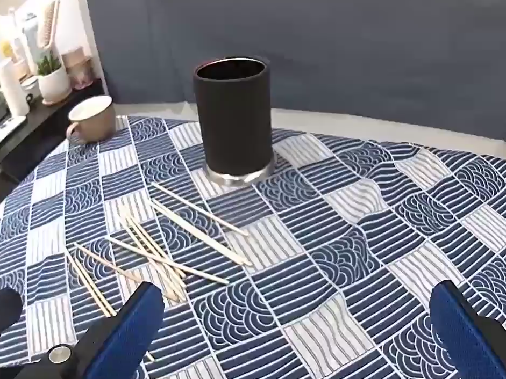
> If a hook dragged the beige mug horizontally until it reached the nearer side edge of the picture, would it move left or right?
left
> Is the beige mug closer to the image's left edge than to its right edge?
yes
